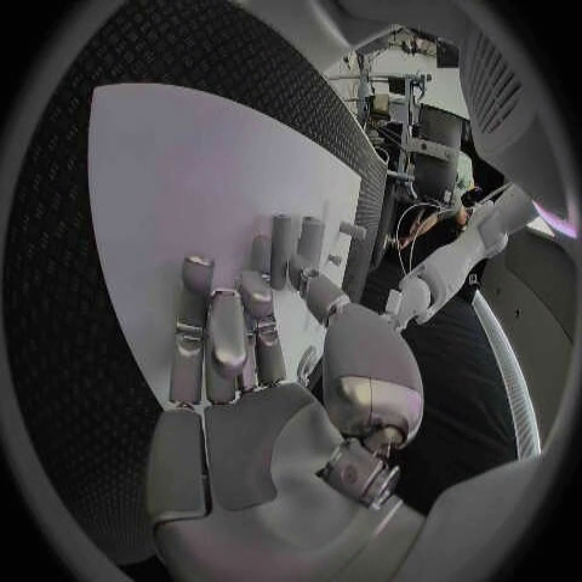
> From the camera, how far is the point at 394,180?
around 97.3 cm
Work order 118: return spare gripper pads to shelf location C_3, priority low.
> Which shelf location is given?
Shelf location C_3
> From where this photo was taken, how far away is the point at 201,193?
around 8.8 cm
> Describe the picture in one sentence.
A fisheye view shows a grey robotic hand reaching over a pale board on a dark textured surface, with another robot arm and some equipment in the background.
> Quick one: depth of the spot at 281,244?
around 13.6 cm
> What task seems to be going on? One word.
Grasping
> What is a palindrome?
A palindrome is a word or phrase that reads the same forwards and backwards.
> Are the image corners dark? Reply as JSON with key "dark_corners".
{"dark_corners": true}
